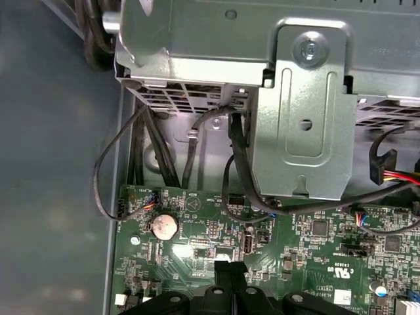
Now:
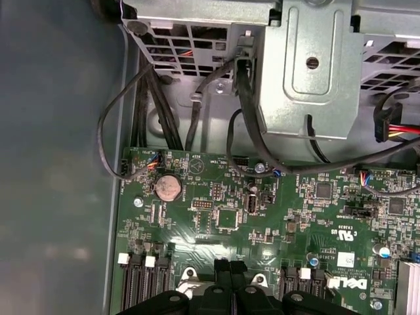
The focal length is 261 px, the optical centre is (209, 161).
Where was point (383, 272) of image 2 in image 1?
[380, 310]
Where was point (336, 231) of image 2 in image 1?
[333, 268]
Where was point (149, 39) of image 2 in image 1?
[143, 90]
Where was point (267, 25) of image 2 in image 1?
[260, 86]
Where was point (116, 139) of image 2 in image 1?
[112, 179]
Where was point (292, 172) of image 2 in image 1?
[288, 213]
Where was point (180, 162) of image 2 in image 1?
[177, 200]
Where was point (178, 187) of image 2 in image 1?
[175, 226]
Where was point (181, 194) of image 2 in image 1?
[178, 232]
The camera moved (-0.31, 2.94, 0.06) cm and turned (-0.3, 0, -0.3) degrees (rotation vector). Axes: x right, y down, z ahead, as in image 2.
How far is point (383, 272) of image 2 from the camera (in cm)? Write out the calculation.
In image 1: (380, 310)
Lens distortion: small
Without the rotation = (380, 310) rotated by (0.3, 0, 0.3) degrees = (379, 309)
Shift in y = 309 - 272 = 37 px
Pixels from centre = 309 - 161 = 148 px
Depth = (focal length · move down - pixels from centre · move ahead) / shift = (261 · 2.94 - 148 · 0.06) / 37 = (767.34 - 8.88) / 37 = 758.46 / 37 = 20.5 cm
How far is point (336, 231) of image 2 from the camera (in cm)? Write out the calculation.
In image 1: (333, 268)
Lens distortion: small
Without the rotation = (333, 268) rotated by (0.3, 0, 0.3) degrees = (332, 267)
Shift in y = 267 - 231 = 36 px
Pixels from centre = 267 - 161 = 106 px
Depth = (focal length · move down - pixels from centre · move ahead) / shift = (261 · 2.94 - 106 · 0.06) / 36 = (767.34 - 6.36) / 36 = 760.98 / 36 = 21.1 cm
